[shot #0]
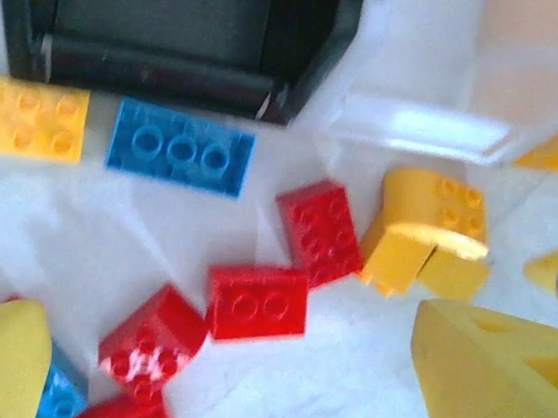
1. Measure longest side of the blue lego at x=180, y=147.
6.3 cm
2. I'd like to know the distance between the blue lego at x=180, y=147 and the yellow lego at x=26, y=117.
6.7 cm
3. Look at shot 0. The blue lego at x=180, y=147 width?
3.2 cm
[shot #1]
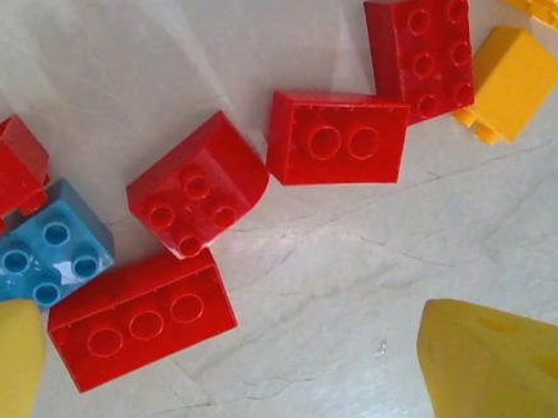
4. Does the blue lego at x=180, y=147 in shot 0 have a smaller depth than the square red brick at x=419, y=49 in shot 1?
no
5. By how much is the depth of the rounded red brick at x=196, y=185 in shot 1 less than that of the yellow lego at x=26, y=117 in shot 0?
3.5 cm
